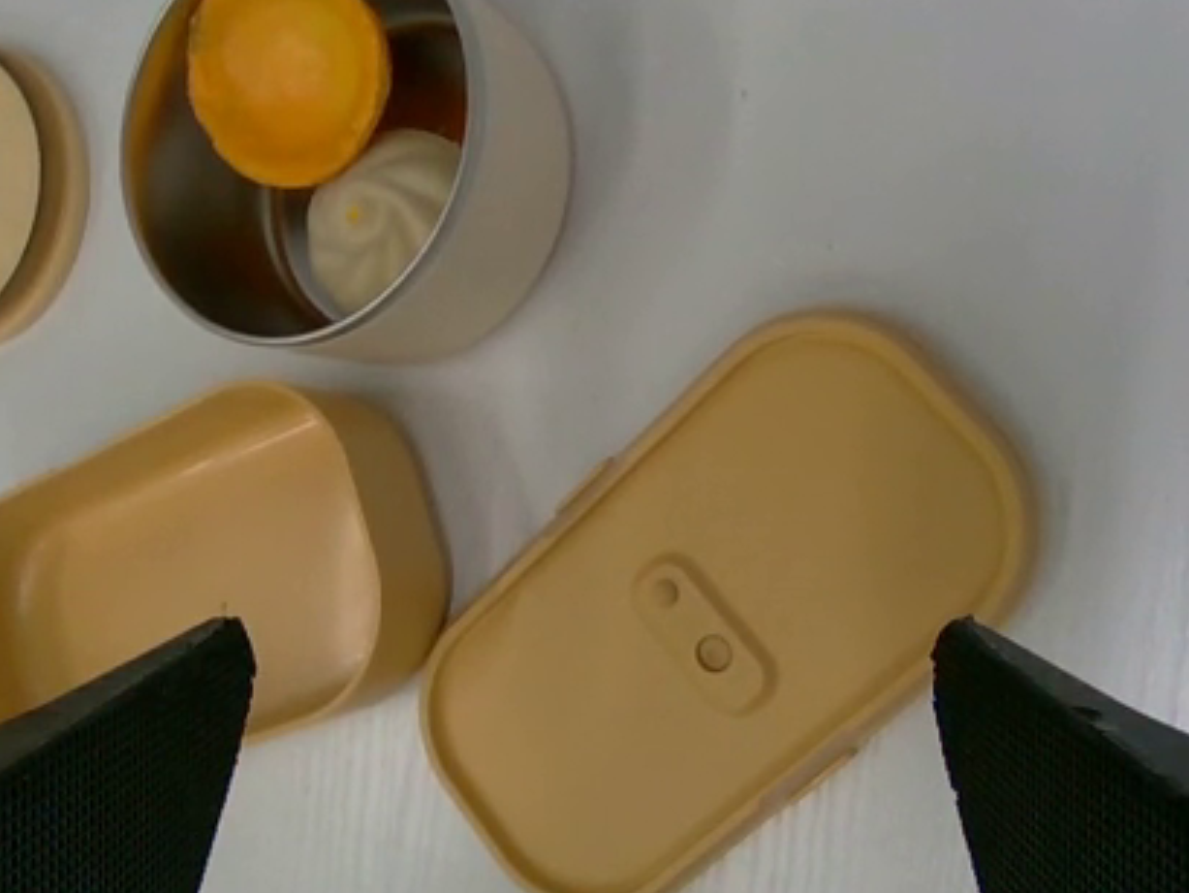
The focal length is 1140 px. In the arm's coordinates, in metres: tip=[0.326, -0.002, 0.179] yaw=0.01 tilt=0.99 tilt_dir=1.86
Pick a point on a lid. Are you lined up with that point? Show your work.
Lid: at (719, 618)
Spot straight below the gripper: (828, 594)
Gap right in the picture ≈ -0.029 m
Gap up in the picture ≈ -0.007 m
Picture right, in the arm's axes = (cos(yaw), sin(yaw)) = (cos(0.01), sin(0.01)) = (1.000, 0.010)
Picture up, in the arm's axes = (-sin(yaw), cos(yaw)) = (-0.010, 1.000)
Move = gap right × picture right + gap up × picture up = -0.029 × (1.000, 0.010) + (-0.007) × (-0.010, 1.000) = (-0.029, -0.007) m
New position = tip + move = (0.326, -0.002) + (-0.029, -0.007) = (0.297, -0.009) m
Length of the move = √((-0.029)² + (-0.007)²) = 0.030 m
Lined up (within 0.02 m)? 0.030 ≥ 0.02, so no
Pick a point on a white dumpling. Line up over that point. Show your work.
White dumpling: at (376, 210)
Spot straight below the gripper: (828, 594)
Gap right in the picture ≈ -0.116 m
Gap up in the picture ≈ 0.103 m
Picture right, in the arm's axes = (cos(yaw), sin(yaw)) = (cos(0.01), sin(0.01)) = (1.000, 0.010)
Picture up, in the arm's axes = (-sin(yaw), cos(yaw)) = (-0.010, 1.000)
Move = gap right × picture right + gap up × picture up = -0.116 × (1.000, 0.010) + 0.103 × (-0.010, 1.000) = (-0.117, 0.102) m
New position = tip + move = (0.326, -0.002) + (-0.117, 0.102) = (0.209, 0.100) m
Length of the move = √((-0.117)² + 0.102²) = 0.155 m
Lined up before moving (within 0.02 m)? 0.155 ≥ 0.02, so no
